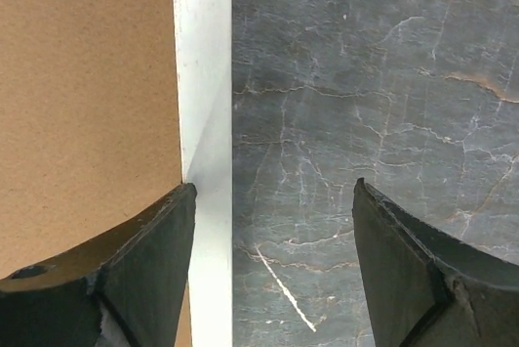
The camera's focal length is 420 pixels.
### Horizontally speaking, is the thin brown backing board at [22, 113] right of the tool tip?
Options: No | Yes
No

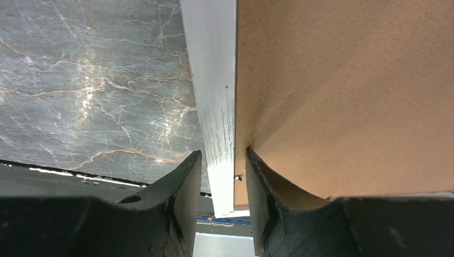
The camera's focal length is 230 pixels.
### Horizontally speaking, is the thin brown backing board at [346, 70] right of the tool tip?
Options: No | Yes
Yes

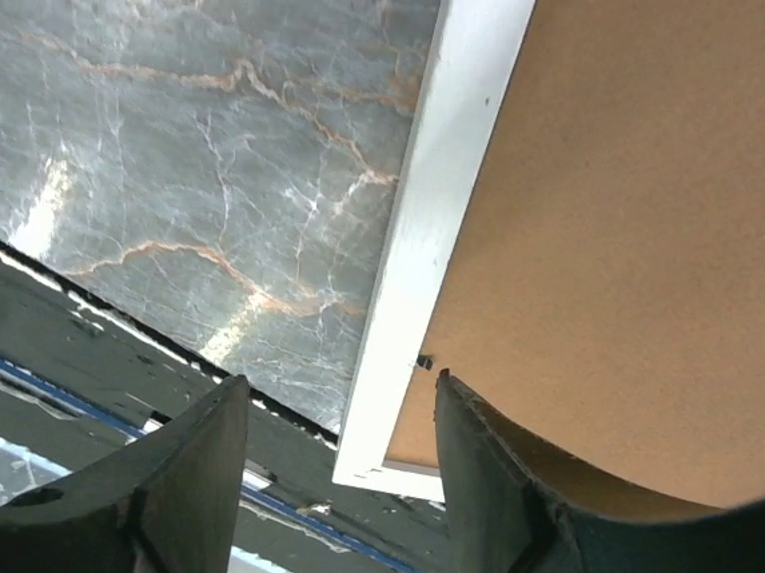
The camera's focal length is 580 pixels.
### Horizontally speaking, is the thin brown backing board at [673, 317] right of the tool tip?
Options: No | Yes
Yes

